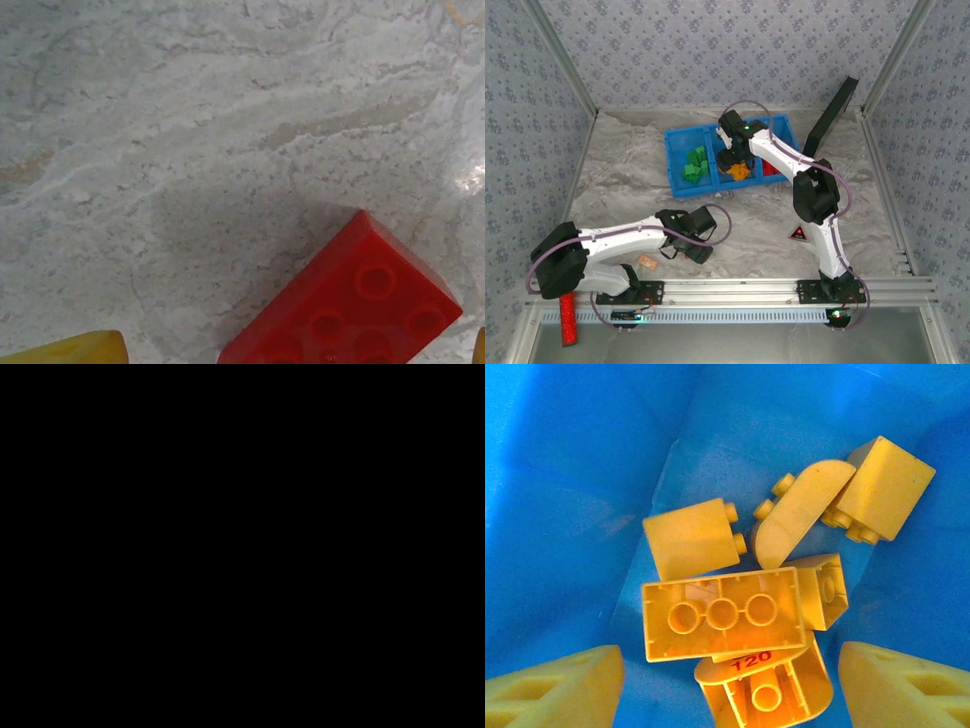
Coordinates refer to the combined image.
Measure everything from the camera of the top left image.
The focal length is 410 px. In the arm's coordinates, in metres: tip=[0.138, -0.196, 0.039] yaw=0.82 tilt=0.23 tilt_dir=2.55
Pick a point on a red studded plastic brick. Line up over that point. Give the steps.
Red studded plastic brick: pixel (338, 334)
Going straight down, the gripper lands at: (298, 331)
Gap right in the picture ≈ 0.009 m
Gap up in the picture ≈ 0.000 m
Picture right, in the arm's axes = (cos(yaw), sin(yaw)) = (cos(0.82), sin(0.82)) = (0.682, 0.731)
Picture up, in the arm's axes = (-sin(yaw), cos(yaw)) = (-0.731, 0.682)
Move = gap right × picture right + gap up × picture up = 0.009 × (0.682, 0.731) + 0.000 × (-0.731, 0.682) = (0.006, 0.007) m
Goal = tip + move = (0.138, -0.196) + (0.006, 0.007) = (0.144, -0.189) m
Distance to move = √(0.006² + 0.007²) = 0.009 m
Lined up before the move (within 0.02 m)? 0.009 < 0.02, so yes
